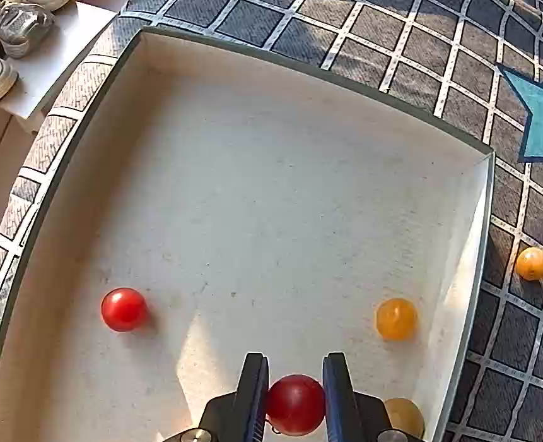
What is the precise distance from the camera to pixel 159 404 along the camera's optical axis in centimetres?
17.0

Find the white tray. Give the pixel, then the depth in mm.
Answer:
(472,238), 187 mm

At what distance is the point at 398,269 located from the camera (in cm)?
20.1

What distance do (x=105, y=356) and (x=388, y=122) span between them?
196 millimetres

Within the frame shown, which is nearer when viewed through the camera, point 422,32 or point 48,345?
point 48,345

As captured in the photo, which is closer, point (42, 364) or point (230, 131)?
point (42, 364)

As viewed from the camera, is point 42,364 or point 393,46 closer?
point 42,364

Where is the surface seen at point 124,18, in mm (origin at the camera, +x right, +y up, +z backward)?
(-105, 146, -237)

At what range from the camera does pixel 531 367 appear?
19.5 cm

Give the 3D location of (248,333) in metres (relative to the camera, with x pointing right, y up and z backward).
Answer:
(-0.012, -0.055, -0.184)

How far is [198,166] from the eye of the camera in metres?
0.206

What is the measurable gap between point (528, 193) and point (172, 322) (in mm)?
242

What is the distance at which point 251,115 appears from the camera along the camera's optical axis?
218 mm

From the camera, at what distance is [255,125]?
8.50 inches

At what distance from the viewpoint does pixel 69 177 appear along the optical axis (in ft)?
0.574

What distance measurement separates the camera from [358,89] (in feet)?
0.641

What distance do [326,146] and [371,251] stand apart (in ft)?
0.211

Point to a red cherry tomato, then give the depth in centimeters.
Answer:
[296,405], 9.8 centimeters

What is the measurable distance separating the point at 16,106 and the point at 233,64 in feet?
2.031
